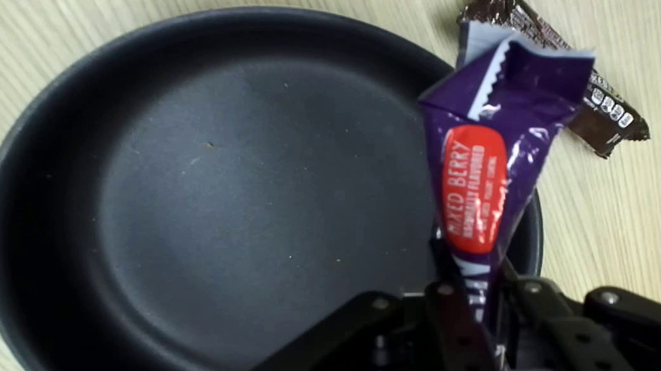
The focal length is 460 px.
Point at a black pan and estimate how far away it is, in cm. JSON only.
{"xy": [208, 197], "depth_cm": 27.1}
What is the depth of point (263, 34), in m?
0.22
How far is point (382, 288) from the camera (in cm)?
31.8
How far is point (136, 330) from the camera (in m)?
0.29
